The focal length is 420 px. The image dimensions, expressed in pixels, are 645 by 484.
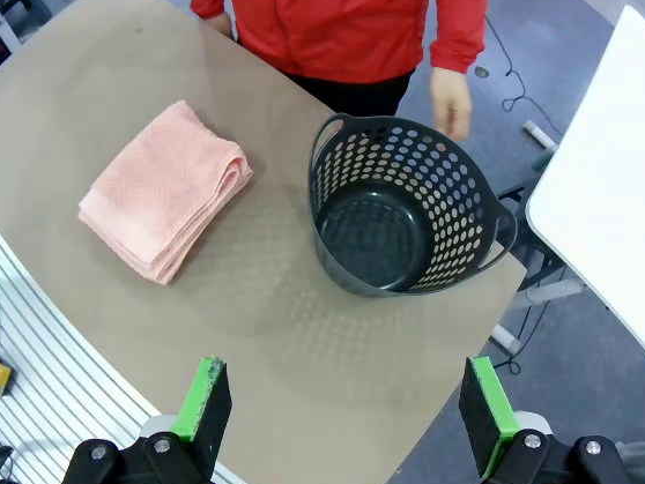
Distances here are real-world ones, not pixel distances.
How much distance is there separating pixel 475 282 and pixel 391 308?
16.8 centimetres

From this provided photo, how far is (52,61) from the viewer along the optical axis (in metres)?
0.739

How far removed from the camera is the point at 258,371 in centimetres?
63.1

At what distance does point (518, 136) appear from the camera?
192.1 cm

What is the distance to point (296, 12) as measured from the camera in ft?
2.012

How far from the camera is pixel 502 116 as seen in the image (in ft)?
6.366

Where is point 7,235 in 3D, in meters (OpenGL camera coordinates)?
(-0.594, 0.020, -0.633)

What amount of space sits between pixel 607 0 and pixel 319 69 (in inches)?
117.72

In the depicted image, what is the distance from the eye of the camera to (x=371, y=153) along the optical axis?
0.624 meters

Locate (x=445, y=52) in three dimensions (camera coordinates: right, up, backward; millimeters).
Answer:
(203, 318, -631)

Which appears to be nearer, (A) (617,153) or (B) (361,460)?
(B) (361,460)

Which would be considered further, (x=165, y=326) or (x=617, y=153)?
(x=617, y=153)

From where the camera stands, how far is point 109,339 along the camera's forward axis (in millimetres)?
614

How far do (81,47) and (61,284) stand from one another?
0.529 meters

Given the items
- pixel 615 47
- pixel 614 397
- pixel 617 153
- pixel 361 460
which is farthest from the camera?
pixel 614 397

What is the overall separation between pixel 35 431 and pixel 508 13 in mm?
2945

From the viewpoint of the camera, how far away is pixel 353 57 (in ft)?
2.334

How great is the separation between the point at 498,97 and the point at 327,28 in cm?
165.9

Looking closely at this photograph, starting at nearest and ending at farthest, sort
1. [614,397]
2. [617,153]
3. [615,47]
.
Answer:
1. [617,153]
2. [615,47]
3. [614,397]

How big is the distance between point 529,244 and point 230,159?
3.889ft

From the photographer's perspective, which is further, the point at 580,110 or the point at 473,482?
the point at 473,482

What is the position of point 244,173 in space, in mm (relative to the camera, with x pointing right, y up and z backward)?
(-128, 112, -676)

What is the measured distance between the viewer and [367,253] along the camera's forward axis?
2.298 ft
